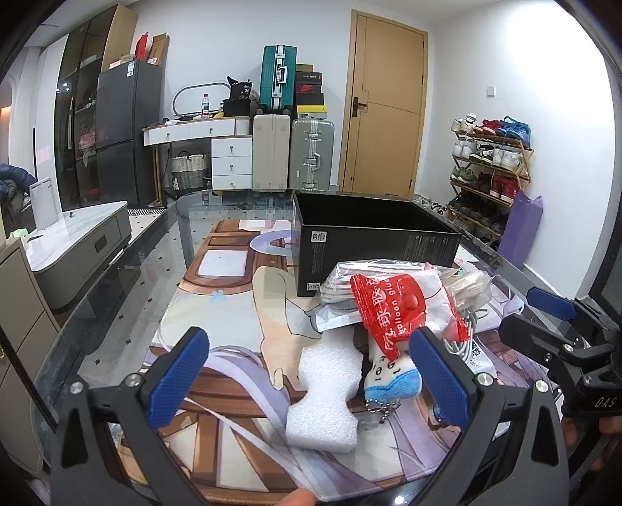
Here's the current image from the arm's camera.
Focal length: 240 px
**Question:** What's the distance to the spot at pixel (489, 175) from the camera position (feet)? Reply in plain English.
**Answer:** Maybe 4.3 feet.

**Question:** So how far away from us is the spot at pixel (360, 64) in this picture (feet)? Reply in plain English.
**Answer:** Roughly 5.9 feet from the viewpoint.

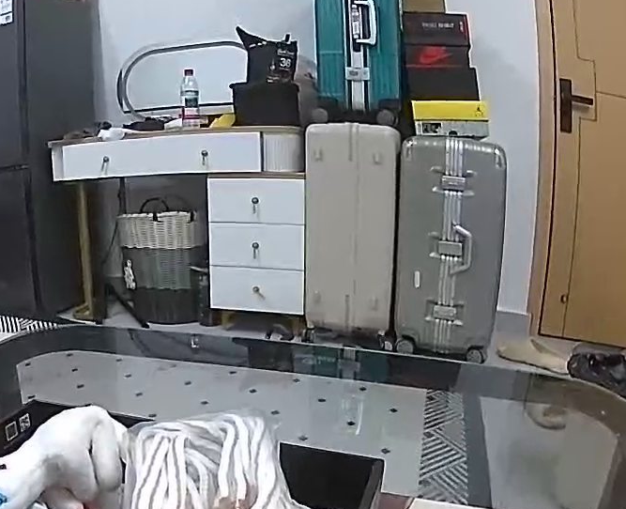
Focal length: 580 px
**Question:** What's the distance to the spot at pixel (99, 87) from the camera position (feet)? Reply in plain English.
**Answer:** Maybe 8.1 feet.

**Question:** So how far away from us is the spot at pixel (415, 227) in this picture (feet)? Reply in plain English.
**Answer:** Roughly 6.1 feet from the viewpoint.

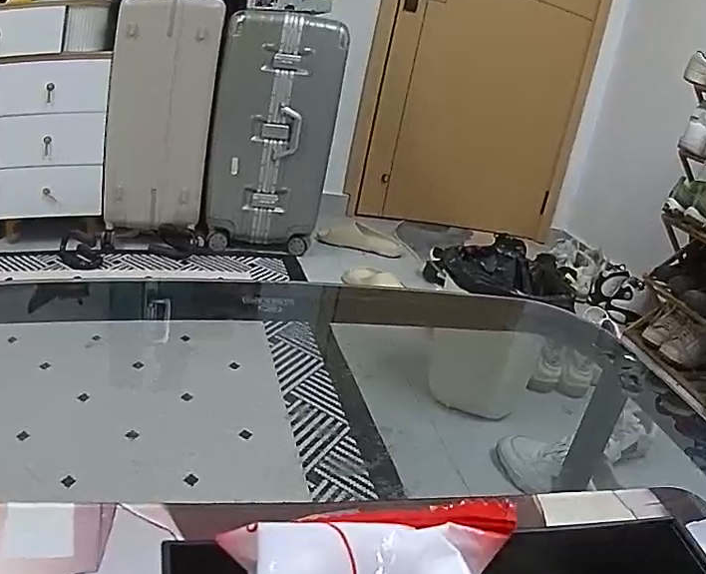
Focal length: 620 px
**Question:** What's the distance to the spot at pixel (183, 85) from the camera position (feet)? Reply in plain English.
**Answer:** Maybe 5.4 feet.

**Question:** So how far away from us is the spot at pixel (489, 73) in this picture (feet)? Reply in plain English.
**Answer:** Roughly 7.6 feet from the viewpoint.

